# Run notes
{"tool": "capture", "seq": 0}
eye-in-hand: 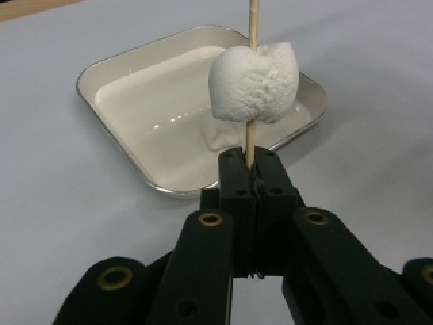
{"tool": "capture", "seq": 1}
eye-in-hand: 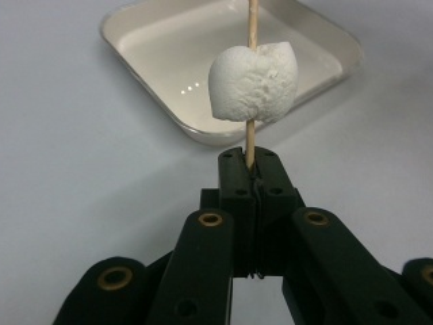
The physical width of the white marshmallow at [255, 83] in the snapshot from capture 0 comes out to 2.3 centimetres.
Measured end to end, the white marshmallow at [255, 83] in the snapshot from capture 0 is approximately 3.2 centimetres.
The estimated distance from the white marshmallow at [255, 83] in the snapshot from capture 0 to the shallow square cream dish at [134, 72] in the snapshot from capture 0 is 18.6 centimetres.
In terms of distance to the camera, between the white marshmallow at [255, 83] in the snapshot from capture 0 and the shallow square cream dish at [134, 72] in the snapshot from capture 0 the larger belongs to the shallow square cream dish.
